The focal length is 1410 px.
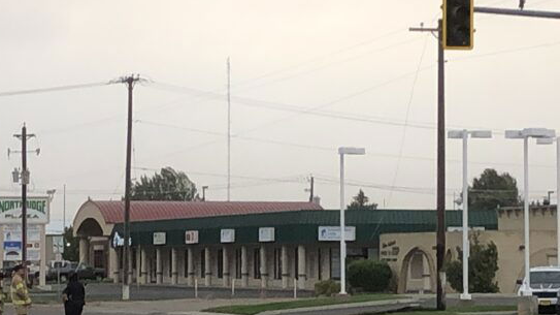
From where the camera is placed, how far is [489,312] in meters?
45.3

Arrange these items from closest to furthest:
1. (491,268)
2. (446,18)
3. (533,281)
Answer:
(446,18) → (533,281) → (491,268)

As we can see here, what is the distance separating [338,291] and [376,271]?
5840mm

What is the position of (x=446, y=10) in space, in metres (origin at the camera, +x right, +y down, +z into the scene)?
(2.86, -2.52, 24.17)

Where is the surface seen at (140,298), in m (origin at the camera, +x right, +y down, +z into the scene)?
(-6.79, 6.89, 68.92)

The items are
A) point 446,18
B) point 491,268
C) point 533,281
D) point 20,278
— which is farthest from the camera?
point 491,268

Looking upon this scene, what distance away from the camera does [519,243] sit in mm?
68279

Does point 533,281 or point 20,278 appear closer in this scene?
point 20,278

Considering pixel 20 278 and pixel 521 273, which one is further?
pixel 521 273

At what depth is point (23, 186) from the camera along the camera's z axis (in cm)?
7934

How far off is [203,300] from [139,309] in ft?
28.6

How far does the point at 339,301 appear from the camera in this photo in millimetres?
55315

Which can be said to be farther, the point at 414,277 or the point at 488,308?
the point at 414,277

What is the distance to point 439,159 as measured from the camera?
46.3 m

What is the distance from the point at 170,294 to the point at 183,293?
1.21m

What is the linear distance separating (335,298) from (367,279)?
14.6 m

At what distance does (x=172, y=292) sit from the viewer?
79611mm

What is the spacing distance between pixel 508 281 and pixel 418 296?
8964mm

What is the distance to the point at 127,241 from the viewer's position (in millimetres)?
67114

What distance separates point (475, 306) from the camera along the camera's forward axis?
1960 inches

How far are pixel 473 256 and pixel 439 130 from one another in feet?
70.3

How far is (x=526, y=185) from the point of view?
181 ft

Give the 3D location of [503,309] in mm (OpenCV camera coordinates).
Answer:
(7425, 5029, 46744)
